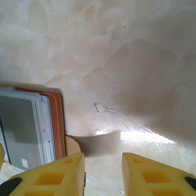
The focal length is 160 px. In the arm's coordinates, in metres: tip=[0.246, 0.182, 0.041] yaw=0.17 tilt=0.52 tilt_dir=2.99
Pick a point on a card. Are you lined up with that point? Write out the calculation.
Card: at (16, 126)
Where the gripper would land: (124, 135)
Error right in the image ≈ -0.106 m
Error up in the image ≈ -0.009 m, after correcting for the viewing angle (in raw pixels, the point is above the landing spot)
Image right, in the arm's axes = (cos(yaw), sin(yaw)) = (cos(0.17), sin(0.17)) = (0.986, 0.169)
Image up, in the arm's axes = (-sin(yaw), cos(yaw)) = (-0.169, 0.986)
Move = error right × image right + error up × image up = -0.106 × (0.986, 0.169) + (-0.009) × (-0.169, 0.986) = (-0.103, -0.027) m
Target = tip + move = (0.246, 0.182) + (-0.103, -0.027) = (0.143, 0.155) m
Distance to move = √((-0.103)² + (-0.027)²) = 0.106 m
Lined up (within 0.02 m)? 0.106 ≥ 0.02, so no
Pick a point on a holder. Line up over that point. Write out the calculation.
Holder: at (57, 122)
Where the gripper would land: (124, 135)
Error right in the image ≈ -0.060 m
Error up in the image ≈ 0.001 m
Image right, in the arm's axes = (cos(yaw), sin(yaw)) = (cos(0.17), sin(0.17)) = (0.986, 0.169)
Image up, in the arm's axes = (-sin(yaw), cos(yaw)) = (-0.169, 0.986)
Move = error right × image right + error up × image up = -0.060 × (0.986, 0.169) + 0.001 × (-0.169, 0.986) = (-0.059, -0.009) m
Target = tip + move = (0.246, 0.182) + (-0.059, -0.009) = (0.187, 0.173) m
Distance to move = √((-0.059)² + (-0.009)²) = 0.060 m
Lined up before moving (within 0.02 m)? 0.060 ≥ 0.02, so no
